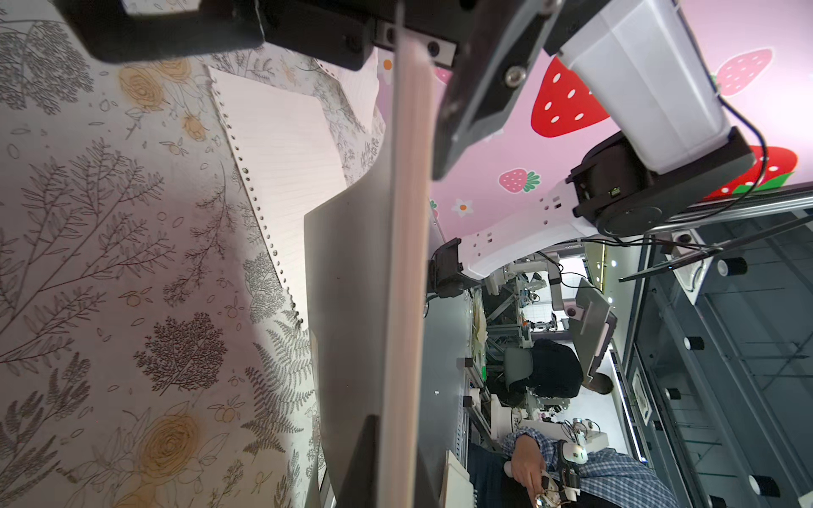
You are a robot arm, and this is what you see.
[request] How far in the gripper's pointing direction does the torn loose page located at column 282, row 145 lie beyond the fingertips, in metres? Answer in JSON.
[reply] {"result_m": 0.285}
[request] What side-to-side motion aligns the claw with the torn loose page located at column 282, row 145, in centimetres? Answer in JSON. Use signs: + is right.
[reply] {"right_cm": -13.0}
